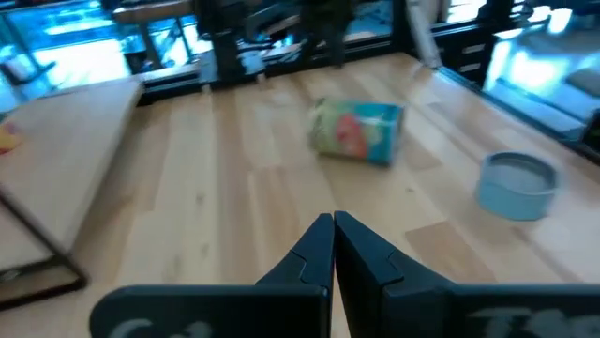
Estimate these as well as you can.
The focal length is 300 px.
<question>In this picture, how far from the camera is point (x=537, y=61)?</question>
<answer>2.524 meters</answer>
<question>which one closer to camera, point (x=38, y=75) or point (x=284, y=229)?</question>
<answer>point (x=284, y=229)</answer>
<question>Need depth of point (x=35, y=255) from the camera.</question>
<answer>0.246 meters</answer>
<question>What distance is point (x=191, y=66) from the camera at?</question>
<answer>0.675 meters</answer>
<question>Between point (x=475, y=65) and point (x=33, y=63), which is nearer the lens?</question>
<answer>point (x=475, y=65)</answer>
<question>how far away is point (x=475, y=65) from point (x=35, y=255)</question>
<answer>0.843 meters</answer>
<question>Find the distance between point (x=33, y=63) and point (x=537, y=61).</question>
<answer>4.817 meters</answer>
